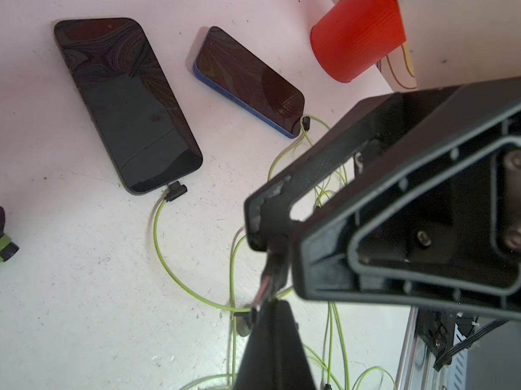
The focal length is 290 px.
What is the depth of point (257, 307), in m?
0.090
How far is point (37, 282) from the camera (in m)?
0.179
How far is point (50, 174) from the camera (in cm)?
20.1
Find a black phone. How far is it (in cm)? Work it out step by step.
Position in the image: (127, 95)
Opposite edges: (91, 19), (169, 182)
Size in the image = sqrt((169 - 91)^2 + (182 - 19)^2) = 181 px
Real size: about 14.9 cm
Depth = focal length * real size / size in the image = 290 * 14.9 / 181 = 23.9 cm
